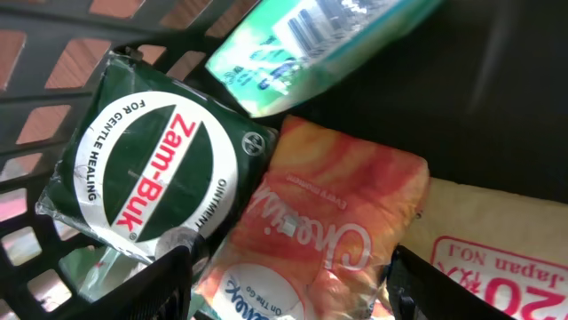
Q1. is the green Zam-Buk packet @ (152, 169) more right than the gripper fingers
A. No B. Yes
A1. A

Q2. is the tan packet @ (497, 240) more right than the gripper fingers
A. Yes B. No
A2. A

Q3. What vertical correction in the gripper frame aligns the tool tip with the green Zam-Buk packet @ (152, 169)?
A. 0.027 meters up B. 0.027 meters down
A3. A

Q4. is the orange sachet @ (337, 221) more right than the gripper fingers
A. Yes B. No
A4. A

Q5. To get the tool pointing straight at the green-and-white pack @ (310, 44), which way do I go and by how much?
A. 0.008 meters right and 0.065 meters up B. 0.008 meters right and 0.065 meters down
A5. A

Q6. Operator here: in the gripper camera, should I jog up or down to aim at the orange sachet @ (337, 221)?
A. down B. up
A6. B

